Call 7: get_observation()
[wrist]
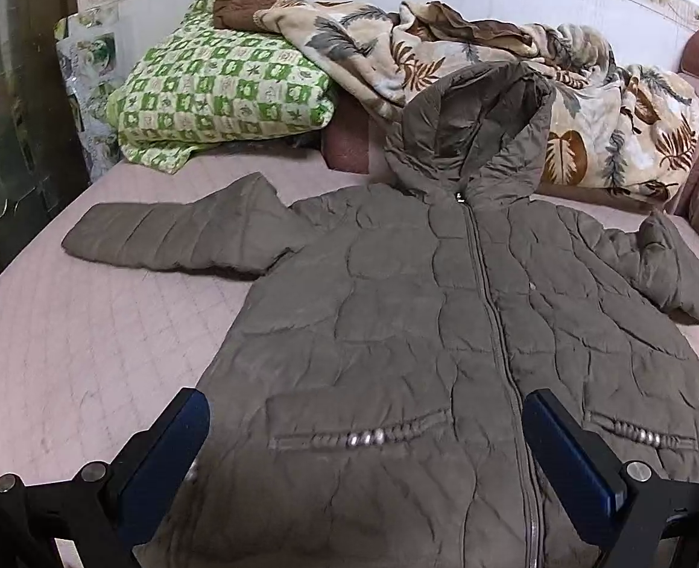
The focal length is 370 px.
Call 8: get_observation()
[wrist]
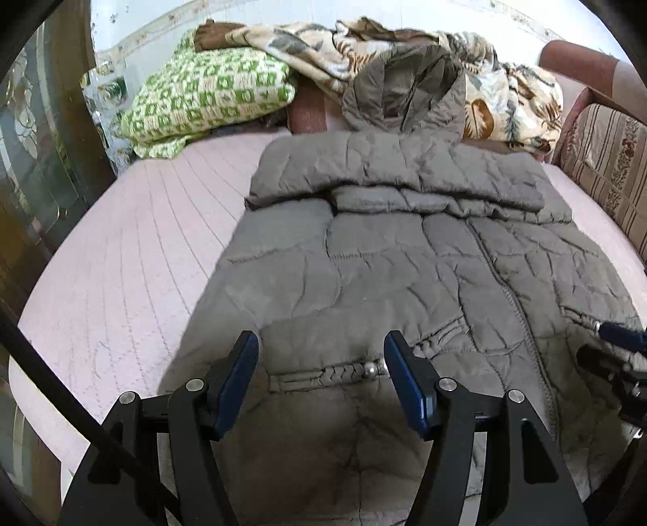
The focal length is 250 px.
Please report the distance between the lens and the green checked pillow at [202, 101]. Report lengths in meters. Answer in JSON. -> {"result_m": 0.426}
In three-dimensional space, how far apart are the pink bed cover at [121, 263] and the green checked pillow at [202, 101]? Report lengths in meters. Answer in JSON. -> {"result_m": 0.410}
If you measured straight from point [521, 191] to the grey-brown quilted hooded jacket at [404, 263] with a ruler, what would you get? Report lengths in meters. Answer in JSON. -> {"result_m": 0.216}
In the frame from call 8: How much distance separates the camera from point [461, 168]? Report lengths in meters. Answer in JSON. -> {"result_m": 0.253}
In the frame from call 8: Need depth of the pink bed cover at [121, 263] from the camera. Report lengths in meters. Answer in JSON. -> {"result_m": 0.260}
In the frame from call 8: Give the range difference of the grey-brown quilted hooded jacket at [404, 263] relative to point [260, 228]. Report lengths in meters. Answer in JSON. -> {"result_m": -0.042}
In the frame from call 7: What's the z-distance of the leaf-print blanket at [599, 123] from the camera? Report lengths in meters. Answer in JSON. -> {"result_m": 0.556}
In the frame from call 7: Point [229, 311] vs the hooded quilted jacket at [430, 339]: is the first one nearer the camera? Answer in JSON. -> {"result": false}
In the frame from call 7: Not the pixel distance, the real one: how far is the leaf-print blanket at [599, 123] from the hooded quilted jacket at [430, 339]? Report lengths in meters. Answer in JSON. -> {"result_m": 0.595}
